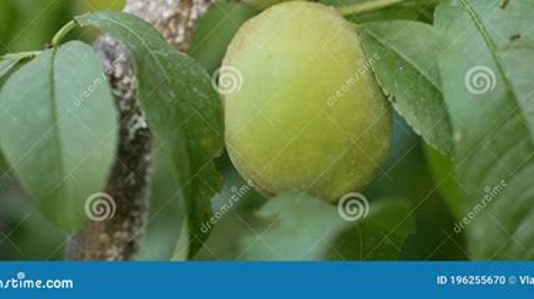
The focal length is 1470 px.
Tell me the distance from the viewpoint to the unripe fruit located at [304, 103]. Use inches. 14.7 in
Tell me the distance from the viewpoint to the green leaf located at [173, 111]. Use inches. 14.1 in
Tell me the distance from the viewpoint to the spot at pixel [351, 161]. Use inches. 15.0 in
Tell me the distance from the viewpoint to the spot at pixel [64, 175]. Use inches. 13.6 in
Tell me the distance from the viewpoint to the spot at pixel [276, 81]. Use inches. 14.8 in
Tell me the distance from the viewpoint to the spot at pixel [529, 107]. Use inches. 13.8 in
